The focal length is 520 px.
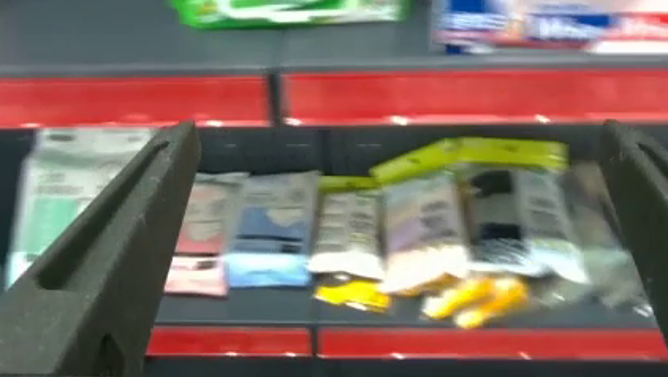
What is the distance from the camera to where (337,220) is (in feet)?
2.50

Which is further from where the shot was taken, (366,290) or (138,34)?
(366,290)

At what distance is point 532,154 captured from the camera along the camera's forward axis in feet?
2.47

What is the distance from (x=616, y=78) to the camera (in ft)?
1.25

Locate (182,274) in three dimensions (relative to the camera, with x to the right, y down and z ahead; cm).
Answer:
(-20.7, 11.7, 73.1)

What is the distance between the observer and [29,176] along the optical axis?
0.75 metres

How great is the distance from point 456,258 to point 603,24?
14.04 inches

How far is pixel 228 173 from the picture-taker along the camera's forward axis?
2.768 ft

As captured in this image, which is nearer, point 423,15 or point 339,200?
point 423,15

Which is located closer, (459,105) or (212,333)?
(459,105)

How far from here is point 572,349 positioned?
657mm

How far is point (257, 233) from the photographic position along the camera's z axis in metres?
0.75

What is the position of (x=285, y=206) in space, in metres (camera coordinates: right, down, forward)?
(-0.072, 0.026, 0.779)

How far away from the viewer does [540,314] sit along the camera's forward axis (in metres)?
0.66

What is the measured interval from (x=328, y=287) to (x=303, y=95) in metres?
0.39

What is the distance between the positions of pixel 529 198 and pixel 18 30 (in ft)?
1.99

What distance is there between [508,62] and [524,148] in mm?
401

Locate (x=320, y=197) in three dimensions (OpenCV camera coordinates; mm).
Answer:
(-22, 12, 809)

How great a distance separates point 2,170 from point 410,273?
0.72m

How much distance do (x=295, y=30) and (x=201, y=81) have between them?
3.64 inches

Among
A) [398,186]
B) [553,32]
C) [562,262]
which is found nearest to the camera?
[553,32]

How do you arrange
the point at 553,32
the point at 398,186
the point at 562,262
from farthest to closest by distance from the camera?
the point at 398,186, the point at 562,262, the point at 553,32

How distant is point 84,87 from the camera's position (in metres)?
0.41
